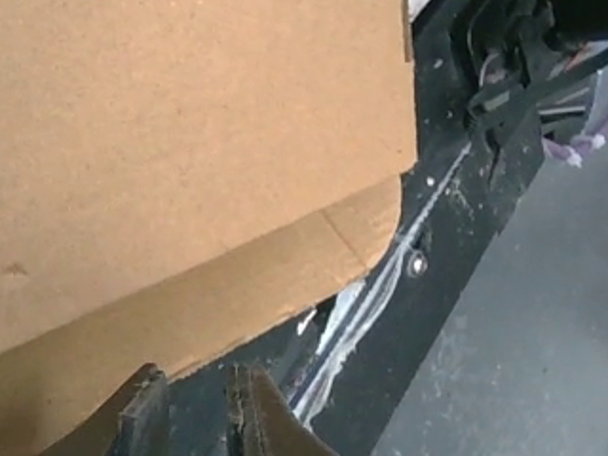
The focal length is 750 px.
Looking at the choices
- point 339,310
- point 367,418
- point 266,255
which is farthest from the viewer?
point 367,418

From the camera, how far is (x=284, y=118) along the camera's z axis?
0.18 m

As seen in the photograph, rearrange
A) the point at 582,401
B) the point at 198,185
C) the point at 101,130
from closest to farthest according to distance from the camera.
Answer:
the point at 101,130
the point at 198,185
the point at 582,401

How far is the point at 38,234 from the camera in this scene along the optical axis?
5.03 inches

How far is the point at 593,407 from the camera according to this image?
0.57 metres

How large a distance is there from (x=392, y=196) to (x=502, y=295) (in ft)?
0.60

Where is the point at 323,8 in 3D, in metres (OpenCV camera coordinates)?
(0.004, -0.053, 0.186)

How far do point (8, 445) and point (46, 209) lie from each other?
0.165ft

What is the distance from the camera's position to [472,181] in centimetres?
37.0

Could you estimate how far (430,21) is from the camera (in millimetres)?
330

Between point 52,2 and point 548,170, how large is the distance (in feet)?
1.21

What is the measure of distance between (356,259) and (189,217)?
9.6cm

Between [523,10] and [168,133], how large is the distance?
0.28 meters

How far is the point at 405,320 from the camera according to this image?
0.33m

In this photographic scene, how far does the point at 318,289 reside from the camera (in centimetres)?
22.5

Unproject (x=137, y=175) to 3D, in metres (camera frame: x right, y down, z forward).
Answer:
(-0.033, -0.010, 0.145)

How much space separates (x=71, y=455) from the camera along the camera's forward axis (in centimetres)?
9.0

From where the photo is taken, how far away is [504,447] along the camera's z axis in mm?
443

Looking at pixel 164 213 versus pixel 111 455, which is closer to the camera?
pixel 111 455

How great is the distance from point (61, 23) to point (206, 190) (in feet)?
0.15

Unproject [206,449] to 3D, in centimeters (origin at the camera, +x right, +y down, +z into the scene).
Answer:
(-3.3, 7.5, 24.5)

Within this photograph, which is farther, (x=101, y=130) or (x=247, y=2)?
(x=247, y=2)

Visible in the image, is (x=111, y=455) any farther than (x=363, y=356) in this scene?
No
